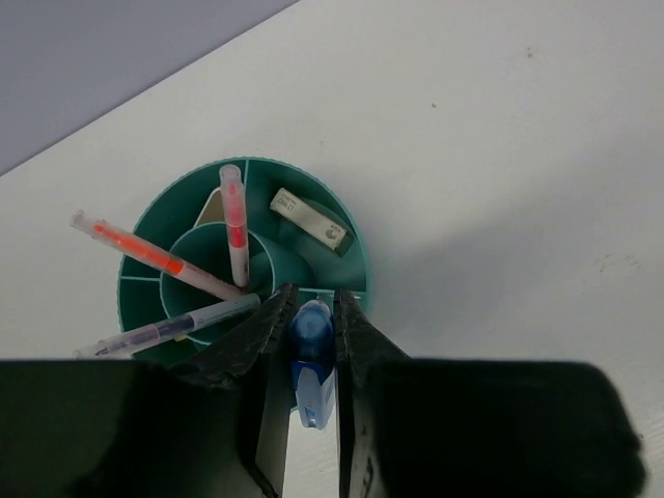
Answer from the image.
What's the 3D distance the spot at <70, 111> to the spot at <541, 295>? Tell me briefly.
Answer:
About 412 millimetres.
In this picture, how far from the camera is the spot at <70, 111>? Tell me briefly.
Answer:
353 millimetres, roughly.
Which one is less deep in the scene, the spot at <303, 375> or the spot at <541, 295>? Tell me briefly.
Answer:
Closer: the spot at <303, 375>
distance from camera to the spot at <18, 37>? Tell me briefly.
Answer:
279 millimetres.
